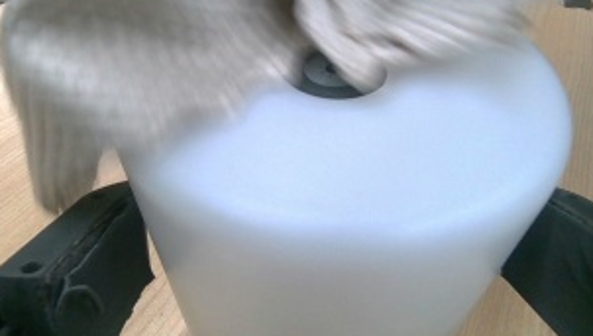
Prompt: How far away from the viewer does the spot at pixel (x=160, y=83) sit? Answer in mm.
Response: 62 mm

Prompt: How far away from the viewer does the spot at pixel (x=533, y=246) sit? Answer in mm.
Response: 80 mm

Prompt: How far away from the viewer does the spot at pixel (x=95, y=132) sit? Answer in mm.
Response: 62 mm

